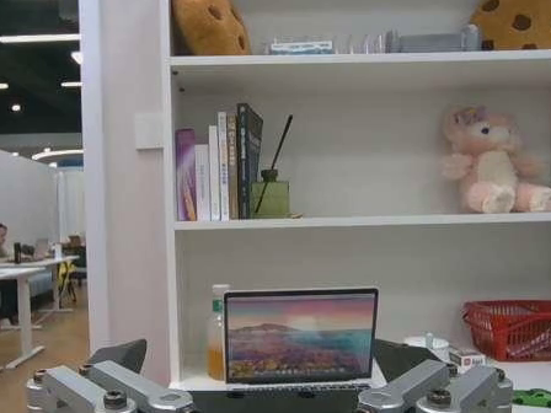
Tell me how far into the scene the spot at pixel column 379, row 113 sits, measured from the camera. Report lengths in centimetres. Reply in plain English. The spot at pixel column 379, row 113 sits 128.1 centimetres from the camera.
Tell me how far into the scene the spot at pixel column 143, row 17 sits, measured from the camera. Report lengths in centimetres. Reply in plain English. The spot at pixel column 143, row 17 sits 124.1 centimetres from the camera.
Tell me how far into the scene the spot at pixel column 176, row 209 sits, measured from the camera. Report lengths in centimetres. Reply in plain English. The spot at pixel column 176, row 209 sits 103.3 centimetres from the camera.
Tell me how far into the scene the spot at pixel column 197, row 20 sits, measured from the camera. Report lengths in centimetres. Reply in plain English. The spot at pixel column 197, row 20 sits 100.9 centimetres from the camera.
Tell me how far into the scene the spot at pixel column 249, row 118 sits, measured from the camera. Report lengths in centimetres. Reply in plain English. The spot at pixel column 249, row 118 sits 109.2 centimetres from the camera.
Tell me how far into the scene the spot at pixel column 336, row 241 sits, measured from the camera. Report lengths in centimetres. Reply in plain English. The spot at pixel column 336, row 241 sits 126.2 centimetres from the camera.
